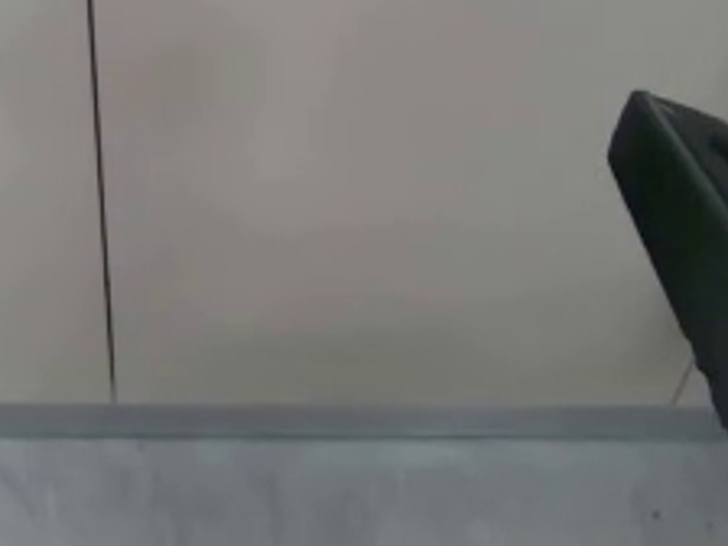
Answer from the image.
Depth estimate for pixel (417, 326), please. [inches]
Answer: 30.9 in
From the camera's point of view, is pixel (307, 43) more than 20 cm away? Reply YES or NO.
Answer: YES
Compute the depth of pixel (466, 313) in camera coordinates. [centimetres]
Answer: 78.0 cm
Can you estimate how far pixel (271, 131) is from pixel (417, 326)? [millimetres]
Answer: 209 mm
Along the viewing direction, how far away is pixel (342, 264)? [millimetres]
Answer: 730 mm
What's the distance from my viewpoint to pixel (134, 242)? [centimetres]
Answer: 69.0 cm
